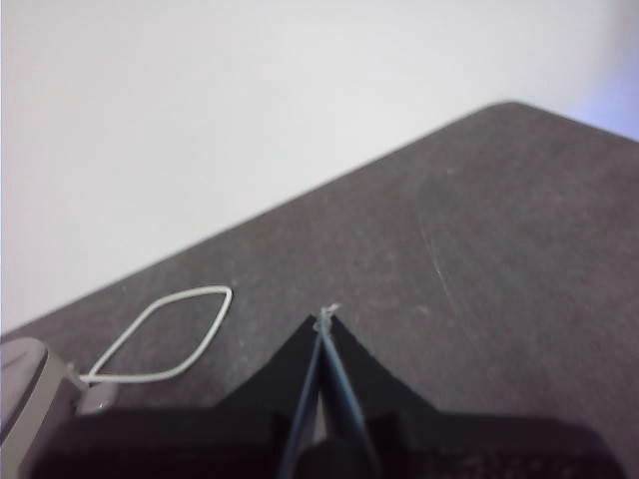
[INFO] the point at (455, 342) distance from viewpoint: 0.410 meters
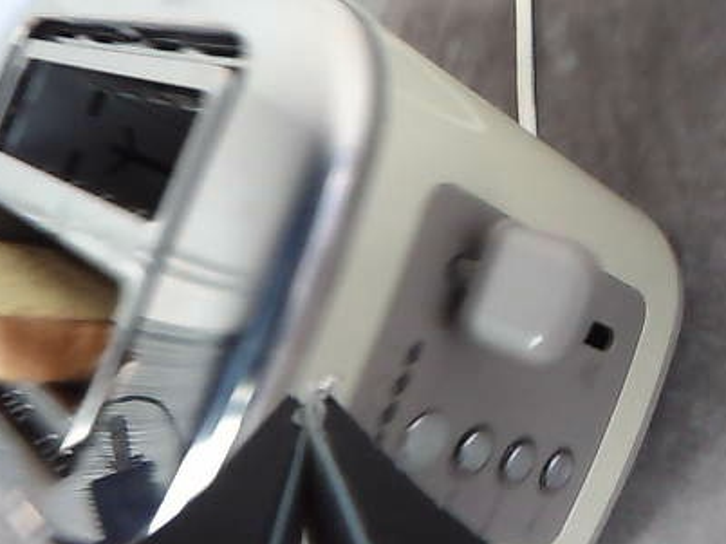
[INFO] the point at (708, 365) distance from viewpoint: 0.282 meters
